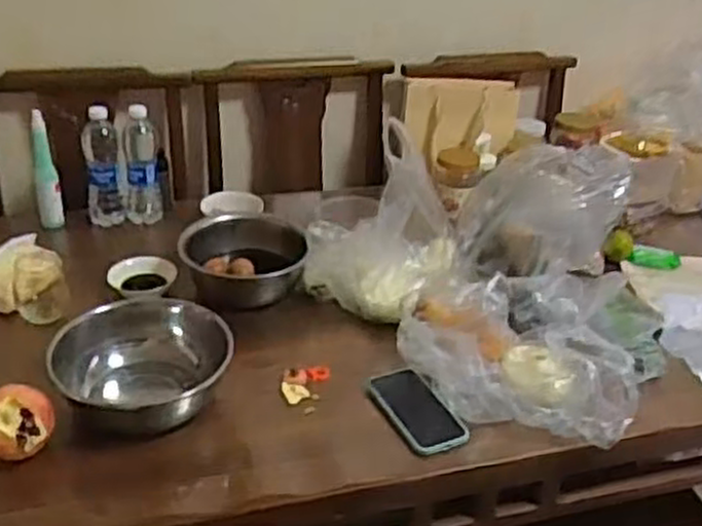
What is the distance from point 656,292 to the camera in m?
1.422

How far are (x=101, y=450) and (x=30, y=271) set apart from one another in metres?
0.351

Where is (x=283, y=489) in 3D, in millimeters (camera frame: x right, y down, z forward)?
(-84, 282, 1013)

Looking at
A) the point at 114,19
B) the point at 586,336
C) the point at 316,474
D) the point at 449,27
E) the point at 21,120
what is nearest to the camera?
the point at 316,474

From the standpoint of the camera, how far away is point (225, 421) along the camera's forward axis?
1128mm

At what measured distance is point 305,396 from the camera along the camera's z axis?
113.3cm

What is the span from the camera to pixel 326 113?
5.534 ft

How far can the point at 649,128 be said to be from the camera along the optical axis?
4.889 feet

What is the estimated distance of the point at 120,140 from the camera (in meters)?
1.450

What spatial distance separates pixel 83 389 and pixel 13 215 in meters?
0.635

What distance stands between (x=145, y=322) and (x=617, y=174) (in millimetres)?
714

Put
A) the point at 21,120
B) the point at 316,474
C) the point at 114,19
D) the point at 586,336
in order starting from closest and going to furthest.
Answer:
the point at 316,474
the point at 586,336
the point at 21,120
the point at 114,19

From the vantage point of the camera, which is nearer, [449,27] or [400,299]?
[400,299]

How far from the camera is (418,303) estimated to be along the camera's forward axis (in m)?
1.241

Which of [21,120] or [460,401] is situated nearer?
[460,401]

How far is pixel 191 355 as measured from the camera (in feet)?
3.677

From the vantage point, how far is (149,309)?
1134 millimetres

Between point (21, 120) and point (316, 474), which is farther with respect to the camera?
point (21, 120)

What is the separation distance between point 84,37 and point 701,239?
1313 millimetres

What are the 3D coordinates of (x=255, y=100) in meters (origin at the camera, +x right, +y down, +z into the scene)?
(-0.193, -0.328, 1.640)

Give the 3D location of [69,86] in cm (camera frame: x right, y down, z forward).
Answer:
(-52.2, -32.7, 151.1)

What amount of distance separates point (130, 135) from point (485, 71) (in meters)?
0.754

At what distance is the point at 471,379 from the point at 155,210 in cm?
73.5
